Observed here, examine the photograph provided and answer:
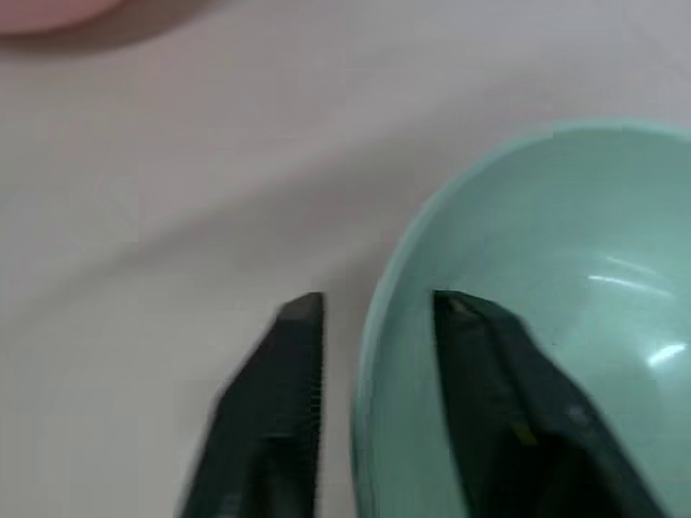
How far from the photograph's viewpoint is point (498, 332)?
0.241 ft

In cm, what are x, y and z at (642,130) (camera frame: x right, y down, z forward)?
(7.2, -3.1, 10.1)

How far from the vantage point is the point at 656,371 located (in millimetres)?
122

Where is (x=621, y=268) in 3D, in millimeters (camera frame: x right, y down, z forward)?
(83, 3, 124)

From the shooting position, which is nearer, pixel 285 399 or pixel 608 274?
pixel 285 399

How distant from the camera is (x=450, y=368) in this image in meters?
0.079

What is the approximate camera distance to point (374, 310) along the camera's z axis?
8.8cm

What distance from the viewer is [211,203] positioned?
0.137 m

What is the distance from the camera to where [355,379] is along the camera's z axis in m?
0.090

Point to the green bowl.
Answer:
(572, 248)

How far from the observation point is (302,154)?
14.7cm

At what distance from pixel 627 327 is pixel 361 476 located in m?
0.097

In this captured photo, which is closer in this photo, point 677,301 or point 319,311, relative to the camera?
point 319,311

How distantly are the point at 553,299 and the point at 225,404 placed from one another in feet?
0.323

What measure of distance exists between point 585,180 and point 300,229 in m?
0.081

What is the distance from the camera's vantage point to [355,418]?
81 mm

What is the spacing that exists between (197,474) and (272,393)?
0.015 m
